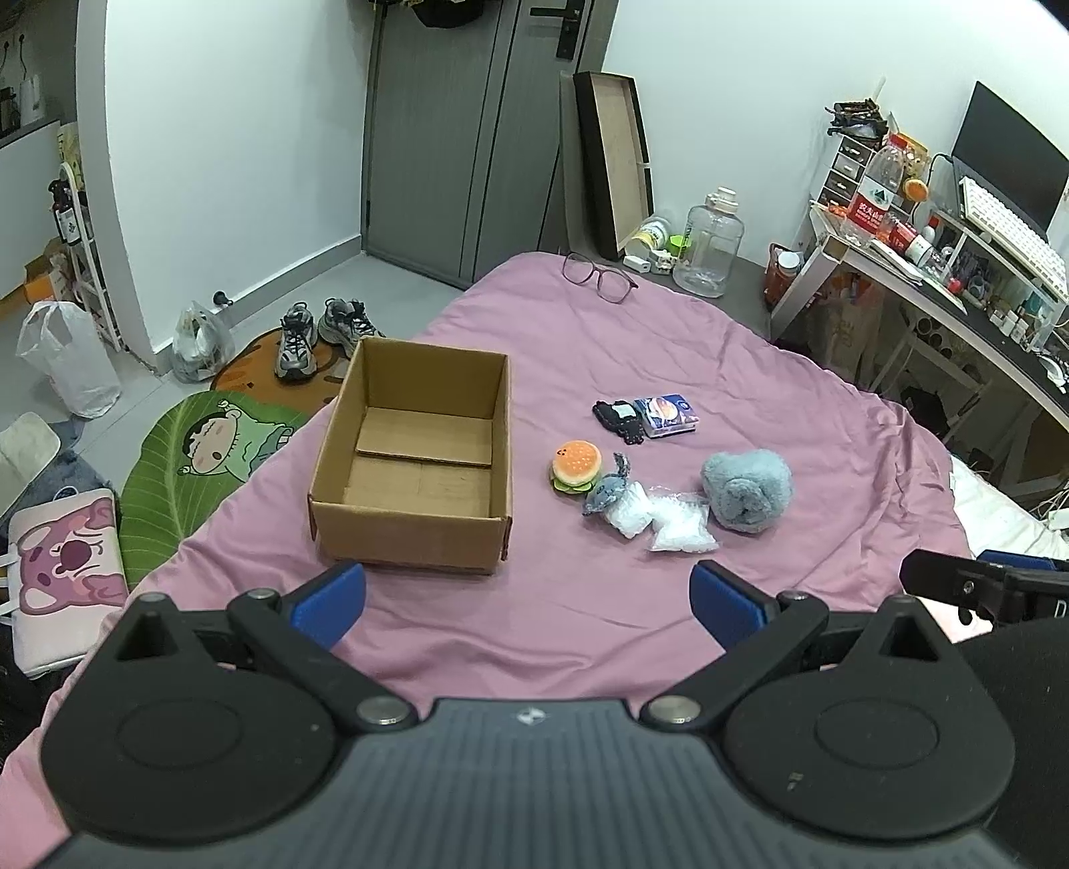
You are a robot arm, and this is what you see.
**Question:** Is the width of the burger plush seen at <575, 466> larger than 68mm?
**Answer:** no

**Question:** What is the camera-frame offset (left/right, up/down, forward/back) of the small grey plush seen at <605, 493> relative to the blue packet seen at <667, 416>? [millimeters] Roughly is fine.
**Answer:** 97mm left / 82mm down / 128mm back

**Question:** Hey, how would you shift the blue packet seen at <667, 416> so it ends up where the burger plush seen at <575, 466> is? Use the camera's left/right, up/down and forward/back. [millimeters] Roughly is fine.
**Answer:** 123mm left / 57mm down / 95mm back

